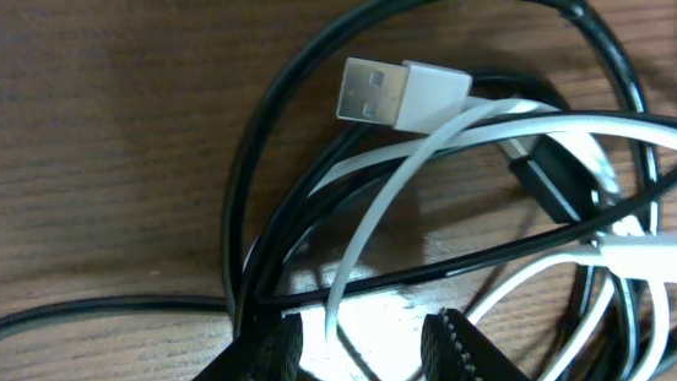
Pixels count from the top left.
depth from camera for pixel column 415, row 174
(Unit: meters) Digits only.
0.099
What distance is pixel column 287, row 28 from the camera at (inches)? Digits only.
3.4
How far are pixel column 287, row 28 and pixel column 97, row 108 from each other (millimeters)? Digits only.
44
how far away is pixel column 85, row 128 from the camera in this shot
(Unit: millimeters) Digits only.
89
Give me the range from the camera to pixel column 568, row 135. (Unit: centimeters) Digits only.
9.2
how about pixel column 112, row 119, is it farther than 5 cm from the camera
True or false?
true
